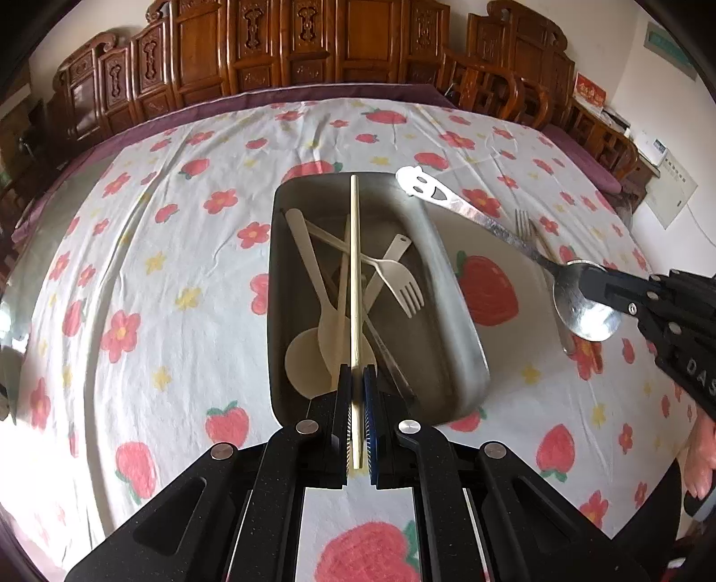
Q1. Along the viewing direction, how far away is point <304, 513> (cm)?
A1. 14.1 cm

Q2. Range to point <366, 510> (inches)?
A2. 5.7 in

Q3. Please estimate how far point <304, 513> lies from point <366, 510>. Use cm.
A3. 4.1 cm

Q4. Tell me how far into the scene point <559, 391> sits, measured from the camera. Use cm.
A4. 19.1 cm

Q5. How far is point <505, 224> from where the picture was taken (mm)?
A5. 290 mm

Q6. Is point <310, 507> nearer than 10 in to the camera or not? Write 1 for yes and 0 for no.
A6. 1

